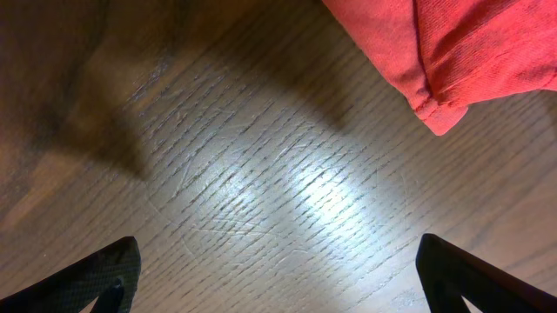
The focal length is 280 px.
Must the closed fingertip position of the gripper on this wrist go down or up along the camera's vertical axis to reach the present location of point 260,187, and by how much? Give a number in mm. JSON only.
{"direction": "up", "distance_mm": 21}

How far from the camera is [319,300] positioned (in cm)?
16.6

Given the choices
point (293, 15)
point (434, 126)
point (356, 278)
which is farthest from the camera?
point (356, 278)

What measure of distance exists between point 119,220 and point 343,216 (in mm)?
102

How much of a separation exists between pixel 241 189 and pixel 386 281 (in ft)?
0.363

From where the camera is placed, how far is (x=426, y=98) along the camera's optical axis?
10.9 centimetres

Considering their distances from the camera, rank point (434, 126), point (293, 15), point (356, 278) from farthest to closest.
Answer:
1. point (356, 278)
2. point (434, 126)
3. point (293, 15)

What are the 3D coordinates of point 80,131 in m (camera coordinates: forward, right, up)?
(0.101, -0.071, 0.009)

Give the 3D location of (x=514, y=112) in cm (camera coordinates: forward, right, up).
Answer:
(12.6, 10.7, 1.9)

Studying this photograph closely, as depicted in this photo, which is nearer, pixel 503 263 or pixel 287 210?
pixel 287 210

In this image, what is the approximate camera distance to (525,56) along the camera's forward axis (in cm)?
10.4

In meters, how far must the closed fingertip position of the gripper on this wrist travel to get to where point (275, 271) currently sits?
0.061

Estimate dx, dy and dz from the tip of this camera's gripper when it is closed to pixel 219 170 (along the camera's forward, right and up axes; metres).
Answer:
(0.022, -0.023, 0.028)

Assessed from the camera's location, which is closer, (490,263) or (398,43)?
(398,43)

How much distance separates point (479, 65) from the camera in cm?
9.6

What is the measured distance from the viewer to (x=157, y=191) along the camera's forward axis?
0.117 metres

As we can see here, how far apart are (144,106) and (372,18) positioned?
0.085m

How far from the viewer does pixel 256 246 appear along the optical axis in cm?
13.9

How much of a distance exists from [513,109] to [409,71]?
0.200 ft

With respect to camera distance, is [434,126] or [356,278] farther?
[356,278]

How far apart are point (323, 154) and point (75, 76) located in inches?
3.73

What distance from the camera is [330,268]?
155 millimetres

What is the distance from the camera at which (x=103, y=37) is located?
89 millimetres

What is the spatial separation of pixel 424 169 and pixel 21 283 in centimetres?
19.4

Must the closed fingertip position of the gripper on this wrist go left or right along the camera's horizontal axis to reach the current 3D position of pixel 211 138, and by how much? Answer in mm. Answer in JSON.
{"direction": "left", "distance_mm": 25}

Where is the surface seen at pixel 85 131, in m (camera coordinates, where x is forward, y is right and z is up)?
(0.102, -0.069, 0.009)

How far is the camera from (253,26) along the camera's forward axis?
0.094m
